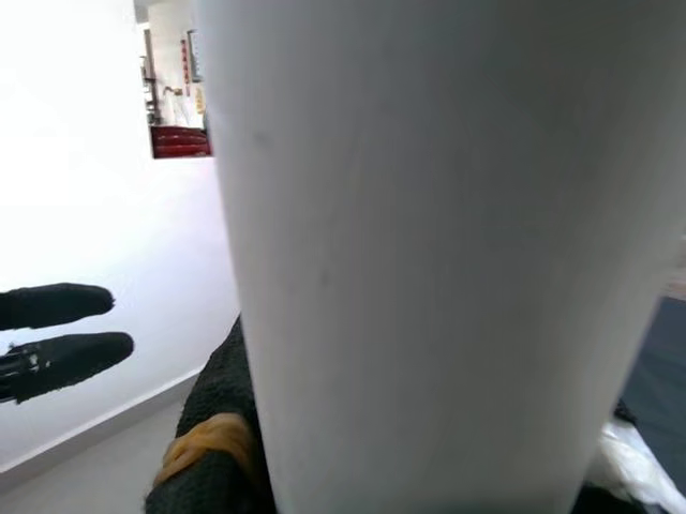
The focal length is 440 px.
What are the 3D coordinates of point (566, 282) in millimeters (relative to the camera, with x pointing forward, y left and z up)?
(52, -27, -3)

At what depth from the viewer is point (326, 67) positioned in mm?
47

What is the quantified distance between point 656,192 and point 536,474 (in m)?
0.042

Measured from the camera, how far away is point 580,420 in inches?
2.40

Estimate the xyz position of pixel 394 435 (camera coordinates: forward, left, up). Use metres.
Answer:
(0.060, -0.007, -0.025)

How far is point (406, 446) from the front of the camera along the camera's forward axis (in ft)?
0.197

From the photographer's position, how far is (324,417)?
0.061 metres

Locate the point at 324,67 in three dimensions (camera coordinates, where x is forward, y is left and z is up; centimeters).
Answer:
(4.7, 0.2, 2.1)

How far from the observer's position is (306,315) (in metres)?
0.057

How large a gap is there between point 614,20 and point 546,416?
4.9cm

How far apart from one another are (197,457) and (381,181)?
0.168ft

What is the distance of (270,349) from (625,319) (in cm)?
4.9

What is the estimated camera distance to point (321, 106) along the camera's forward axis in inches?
1.90

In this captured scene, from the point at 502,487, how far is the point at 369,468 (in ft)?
0.064

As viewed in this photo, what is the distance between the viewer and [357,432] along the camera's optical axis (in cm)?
6.0

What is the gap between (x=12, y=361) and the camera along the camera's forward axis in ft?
0.832

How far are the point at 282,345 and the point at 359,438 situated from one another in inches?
0.67

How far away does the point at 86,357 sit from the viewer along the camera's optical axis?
286 mm
